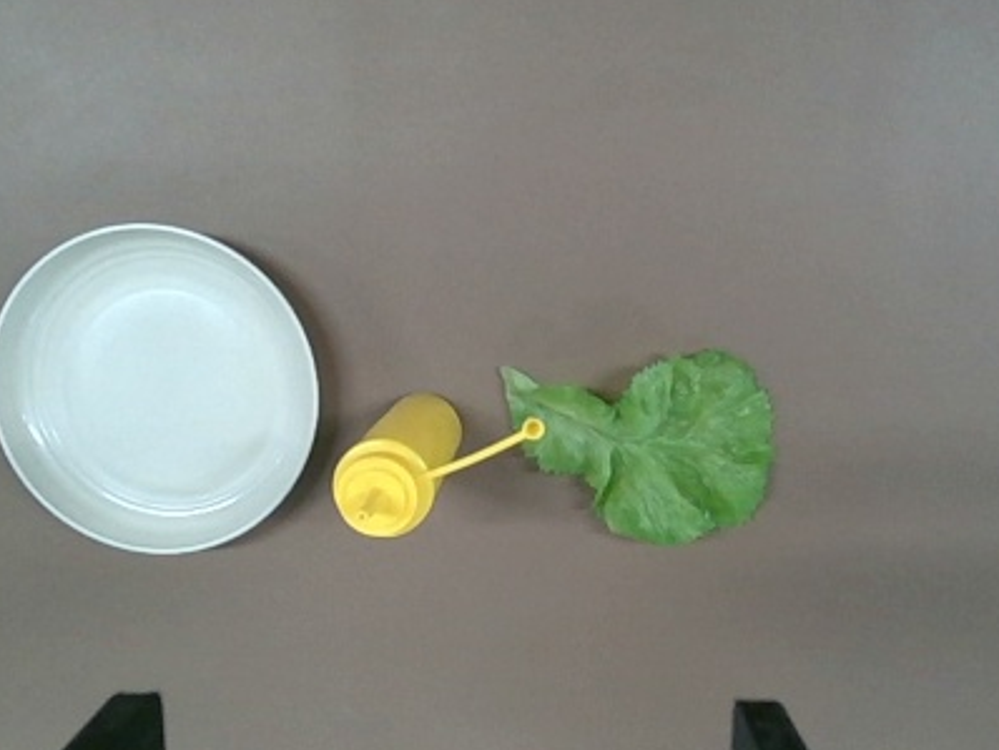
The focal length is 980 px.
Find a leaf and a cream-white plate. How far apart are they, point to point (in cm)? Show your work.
Leaf: at (673, 455), depth ≈ 57.3 cm
Cream-white plate: at (154, 385), depth ≈ 58.9 cm
Offset in the image plane ≈ 31.6 cm
Depth offset = 58.9 - 57.3 = 1.6 cm
Straight-line distance = √(offset in the image plane² + depth offset²) = √(31.6² + 1.6²) = 31.6 cm
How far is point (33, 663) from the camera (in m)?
0.62
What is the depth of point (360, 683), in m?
0.62
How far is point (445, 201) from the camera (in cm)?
57.1
